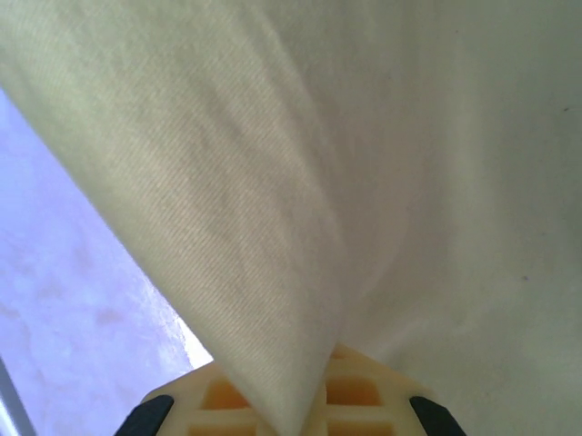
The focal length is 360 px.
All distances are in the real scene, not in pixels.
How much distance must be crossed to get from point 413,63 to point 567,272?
12.3 centimetres

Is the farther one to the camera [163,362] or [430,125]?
[163,362]

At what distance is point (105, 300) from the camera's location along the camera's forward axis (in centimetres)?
18.6

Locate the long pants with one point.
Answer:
[364, 163]

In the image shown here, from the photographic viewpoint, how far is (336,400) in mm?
72

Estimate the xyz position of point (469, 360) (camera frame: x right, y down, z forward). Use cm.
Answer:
(8.8, 6.8, 17.5)

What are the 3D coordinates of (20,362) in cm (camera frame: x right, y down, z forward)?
(-14.8, 7.7, 19.3)

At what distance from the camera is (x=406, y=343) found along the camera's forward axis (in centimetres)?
17.4

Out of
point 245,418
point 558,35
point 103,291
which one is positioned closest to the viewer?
point 245,418

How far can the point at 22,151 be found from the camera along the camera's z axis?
0.173m

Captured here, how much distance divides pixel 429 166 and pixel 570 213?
7.1 cm

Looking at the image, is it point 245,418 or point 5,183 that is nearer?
point 245,418

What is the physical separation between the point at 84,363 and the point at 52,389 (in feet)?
0.082

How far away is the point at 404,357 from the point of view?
17.4 centimetres

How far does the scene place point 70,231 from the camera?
18.0cm

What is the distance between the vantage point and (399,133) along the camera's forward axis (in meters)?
0.161

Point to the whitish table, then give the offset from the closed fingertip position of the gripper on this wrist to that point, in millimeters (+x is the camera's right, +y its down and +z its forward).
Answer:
[64,300], offset (-120, 6, 93)

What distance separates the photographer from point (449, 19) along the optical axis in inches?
6.12
